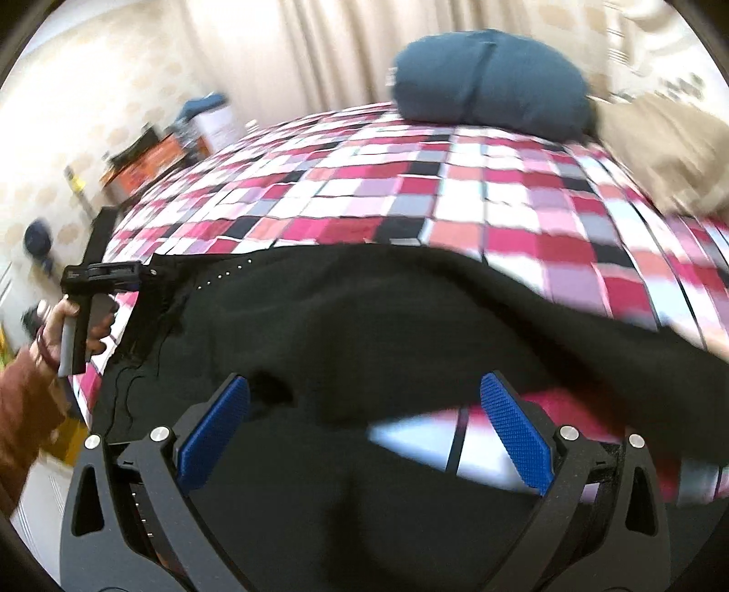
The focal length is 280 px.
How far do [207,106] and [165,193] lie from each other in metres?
1.150

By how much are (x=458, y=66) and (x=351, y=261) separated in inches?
22.83

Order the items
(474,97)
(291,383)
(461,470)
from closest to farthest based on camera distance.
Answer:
(461,470)
(291,383)
(474,97)

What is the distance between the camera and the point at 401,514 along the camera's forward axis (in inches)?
5.15

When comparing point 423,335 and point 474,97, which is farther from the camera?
point 474,97

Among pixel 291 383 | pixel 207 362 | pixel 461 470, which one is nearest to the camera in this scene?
pixel 461 470

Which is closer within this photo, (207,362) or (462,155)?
(207,362)

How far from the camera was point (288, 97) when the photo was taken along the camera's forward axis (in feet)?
4.244

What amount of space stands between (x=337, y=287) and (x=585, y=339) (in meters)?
0.214

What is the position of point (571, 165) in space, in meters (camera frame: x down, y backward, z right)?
(-0.248, -0.390, 0.396)

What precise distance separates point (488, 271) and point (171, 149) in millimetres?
2051

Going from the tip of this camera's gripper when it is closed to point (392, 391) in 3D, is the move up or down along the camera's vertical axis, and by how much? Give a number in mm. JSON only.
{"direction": "down", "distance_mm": 30}

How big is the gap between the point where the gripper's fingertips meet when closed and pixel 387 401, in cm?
6.5

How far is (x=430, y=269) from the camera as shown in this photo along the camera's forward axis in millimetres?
244

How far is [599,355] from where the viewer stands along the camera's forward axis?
0.127m

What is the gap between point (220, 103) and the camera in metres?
1.462

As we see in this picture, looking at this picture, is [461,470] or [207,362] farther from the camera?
[207,362]

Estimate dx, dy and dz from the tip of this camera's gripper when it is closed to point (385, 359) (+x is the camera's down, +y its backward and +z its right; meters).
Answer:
(0.011, -0.071, 0.014)

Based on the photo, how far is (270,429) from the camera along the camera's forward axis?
0.604 ft

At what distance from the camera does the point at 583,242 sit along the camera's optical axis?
0.857ft

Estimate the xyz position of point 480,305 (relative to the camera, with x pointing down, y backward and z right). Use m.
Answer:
(0.009, -0.212, 0.092)

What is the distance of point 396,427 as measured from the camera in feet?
0.585

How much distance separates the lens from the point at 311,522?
0.130m

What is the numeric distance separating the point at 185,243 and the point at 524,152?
69.1cm

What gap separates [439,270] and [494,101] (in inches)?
21.29

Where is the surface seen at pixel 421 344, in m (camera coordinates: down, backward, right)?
(0.038, -0.205, 0.042)

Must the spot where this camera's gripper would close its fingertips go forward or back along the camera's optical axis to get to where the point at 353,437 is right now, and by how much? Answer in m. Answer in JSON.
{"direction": "forward", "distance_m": 0.045}
